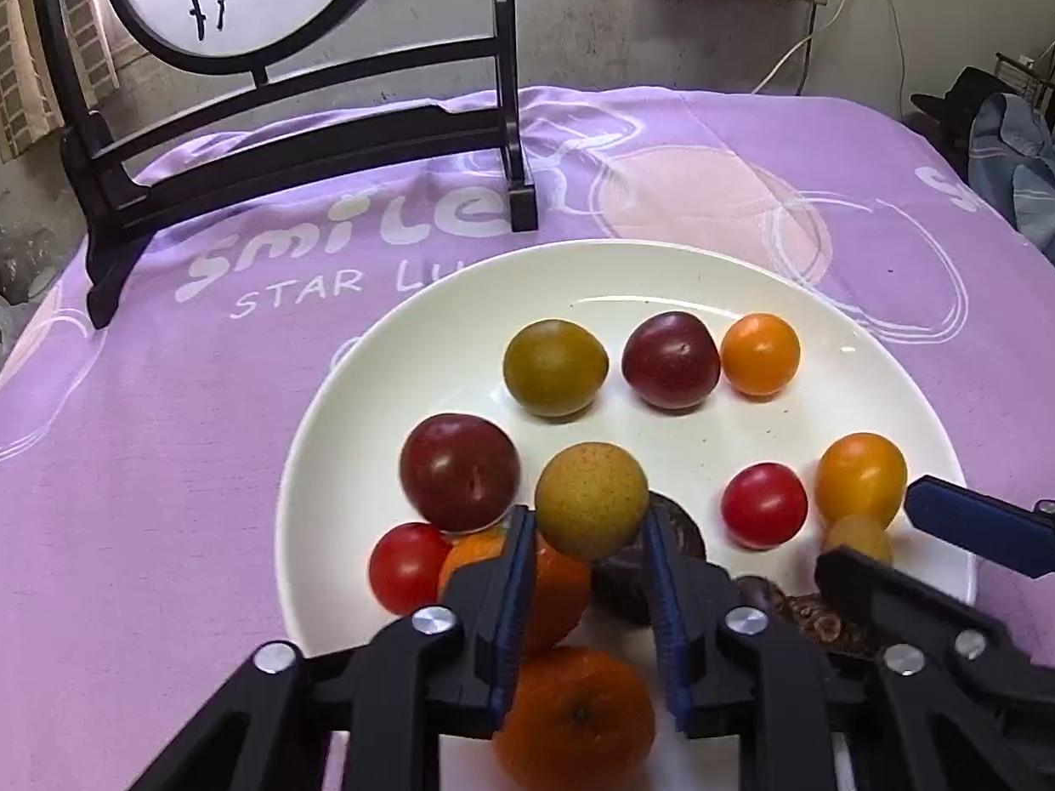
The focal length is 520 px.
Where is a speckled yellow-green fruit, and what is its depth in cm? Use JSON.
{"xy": [592, 487], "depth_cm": 11.1}
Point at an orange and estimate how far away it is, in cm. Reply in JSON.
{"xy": [575, 719], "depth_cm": 11.0}
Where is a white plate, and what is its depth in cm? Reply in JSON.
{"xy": [392, 379], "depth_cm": 20.7}
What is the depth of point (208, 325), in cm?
25.1
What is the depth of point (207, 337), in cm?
24.6
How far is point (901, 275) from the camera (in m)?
0.288
